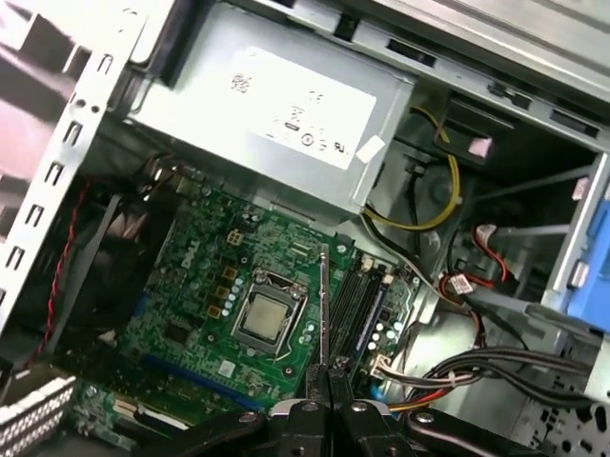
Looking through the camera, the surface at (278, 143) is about 199 millimeters away.
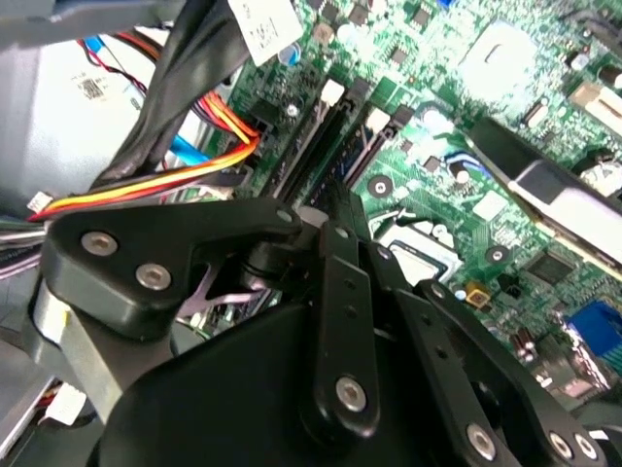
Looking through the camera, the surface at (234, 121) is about 133 millimeters away.
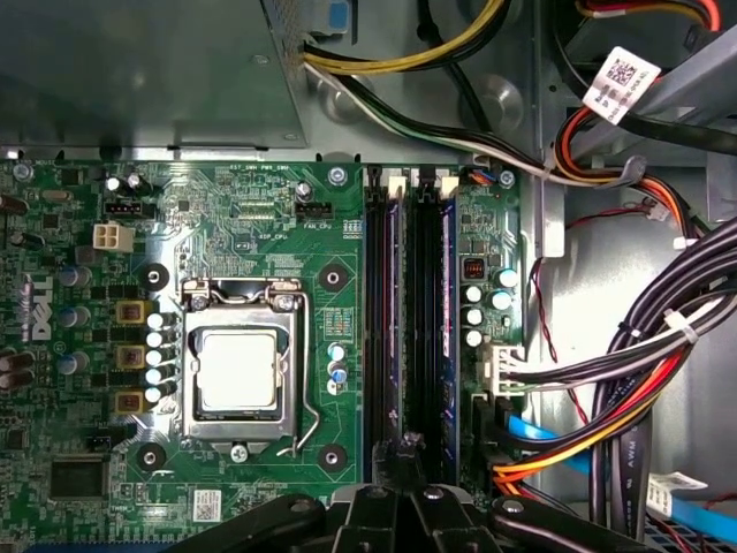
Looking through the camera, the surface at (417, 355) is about 188 millimeters away.
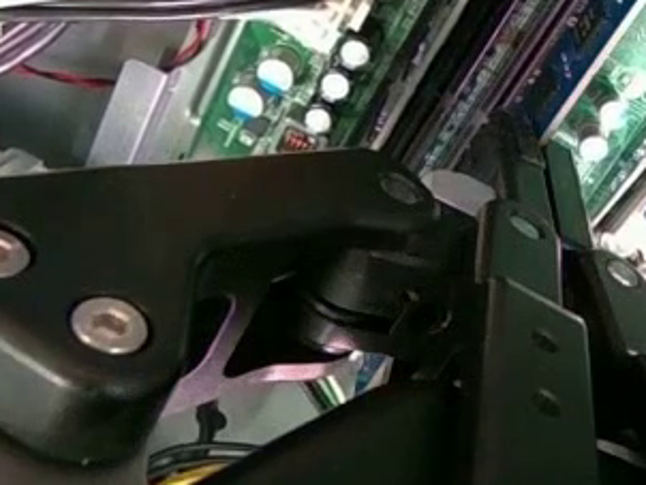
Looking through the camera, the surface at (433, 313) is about 116 millimeters away.
